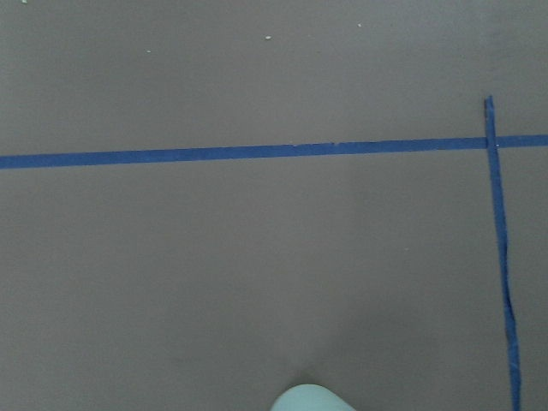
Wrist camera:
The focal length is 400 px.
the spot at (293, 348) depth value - 0.303 m
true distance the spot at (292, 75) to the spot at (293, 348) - 0.215 m
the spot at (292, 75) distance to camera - 0.323 m
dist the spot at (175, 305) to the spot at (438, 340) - 0.206 m
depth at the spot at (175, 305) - 0.298 m
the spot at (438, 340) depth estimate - 0.313 m
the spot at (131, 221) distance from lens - 0.301 m
